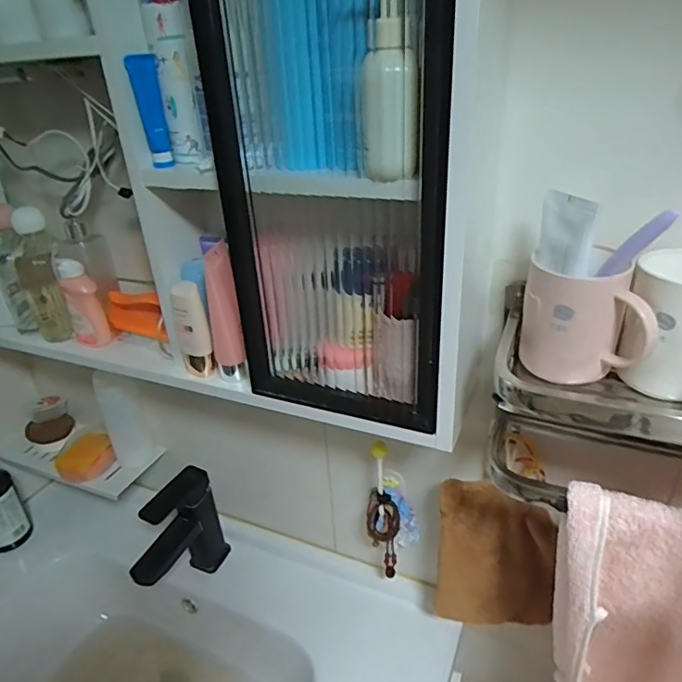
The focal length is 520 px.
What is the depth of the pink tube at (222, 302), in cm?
55.9
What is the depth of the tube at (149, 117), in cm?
50.4
